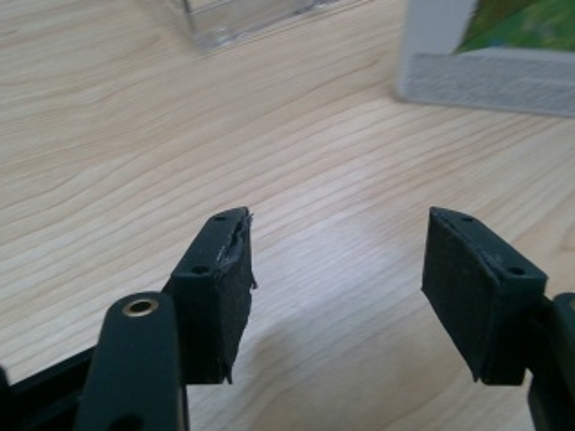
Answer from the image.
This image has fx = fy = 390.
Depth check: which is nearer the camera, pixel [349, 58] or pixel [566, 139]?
Pixel [566, 139].

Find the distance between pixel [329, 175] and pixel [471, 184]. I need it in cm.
About 5.6 cm.

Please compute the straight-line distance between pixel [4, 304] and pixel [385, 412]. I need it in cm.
About 12.6 cm.

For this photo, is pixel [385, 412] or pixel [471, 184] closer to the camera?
Pixel [385, 412].

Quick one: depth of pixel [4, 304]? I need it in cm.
About 13.2 cm.

